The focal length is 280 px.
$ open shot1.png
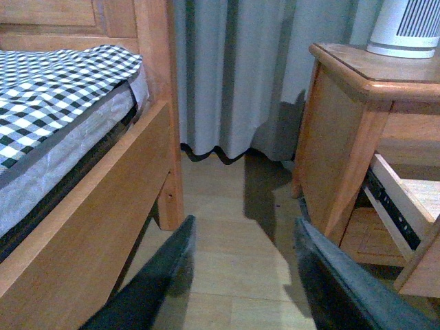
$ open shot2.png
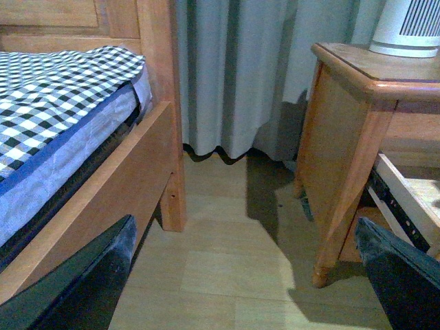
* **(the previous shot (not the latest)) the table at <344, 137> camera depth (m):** 0.485
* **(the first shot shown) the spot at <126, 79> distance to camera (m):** 0.428
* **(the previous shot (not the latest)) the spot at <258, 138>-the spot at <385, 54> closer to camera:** spot at <385, 54>
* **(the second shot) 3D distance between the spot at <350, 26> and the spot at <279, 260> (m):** 0.705
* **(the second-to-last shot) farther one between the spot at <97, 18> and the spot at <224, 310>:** spot at <224, 310>
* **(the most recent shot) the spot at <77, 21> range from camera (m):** 0.522
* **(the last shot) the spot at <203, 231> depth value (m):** 0.799
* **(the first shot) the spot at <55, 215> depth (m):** 0.261
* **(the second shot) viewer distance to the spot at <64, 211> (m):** 0.270
